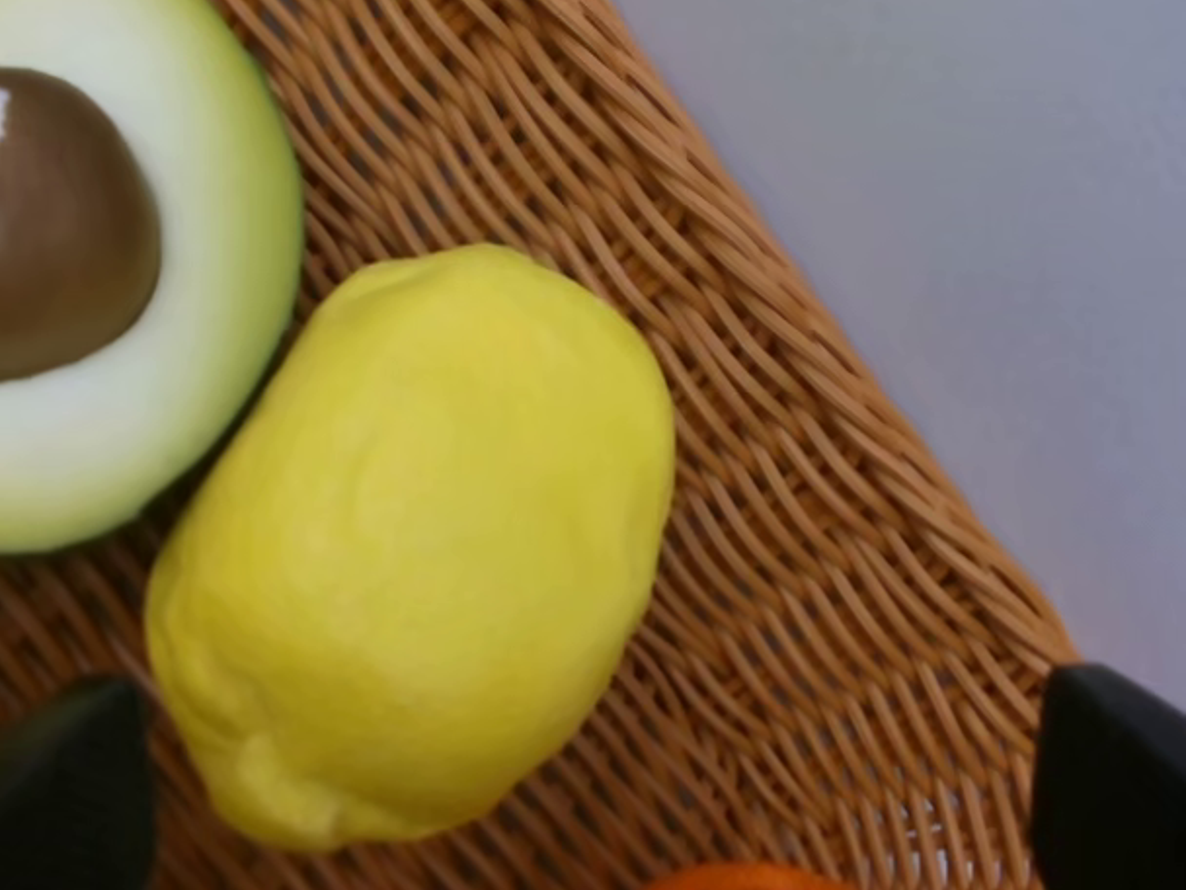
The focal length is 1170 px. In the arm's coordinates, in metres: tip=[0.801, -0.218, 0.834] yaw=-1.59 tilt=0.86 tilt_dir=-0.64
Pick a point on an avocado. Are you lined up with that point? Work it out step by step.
Avocado: at (75, 248)
Going straight down, the gripper lands at: (507, 736)
Offset right in the image ≈ -0.049 m
Offset up in the image ≈ 0.054 m
Image right, in the arm's axes = (cos(yaw), sin(yaw)) = (cos(-1.59), sin(-1.59)) = (-0.019, -1.000)
Image up, in the arm's axes = (-sin(yaw), cos(yaw)) = (1.000, -0.019)
Move = offset right × image right + offset up × image up = -0.049 × (-0.019, -1.000) + 0.054 × (1.000, -0.019) = (0.055, 0.048) m
Goal = tip + move = (0.801, -0.218) + (0.055, 0.048) = (0.856, -0.170) m
Length of the move = √(0.055² + 0.048²) = 0.073 m
Lined up (within 0.02 m)? 0.073 ≥ 0.02, so no
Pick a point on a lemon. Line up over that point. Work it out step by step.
Lemon: at (416, 543)
Going straight down, the gripper lands at: (507, 736)
Offset right in the image ≈ -0.012 m
Offset up in the image ≈ 0.022 m
Image right, in the arm's axes = (cos(yaw), sin(yaw)) = (cos(-1.59), sin(-1.59)) = (-0.019, -1.000)
Image up, in the arm's axes = (-sin(yaw), cos(yaw)) = (1.000, -0.019)
Move = offset right × image right + offset up × image up = -0.012 × (-0.019, -1.000) + 0.022 × (1.000, -0.019) = (0.022, 0.012) m
Goal = tip + move = (0.801, -0.218) + (0.022, 0.012) = (0.823, -0.206) m
Length of the move = √(0.022² + 0.012²) = 0.025 m
Already lined up (within 0.02 m)? 0.025 ≥ 0.02, so no
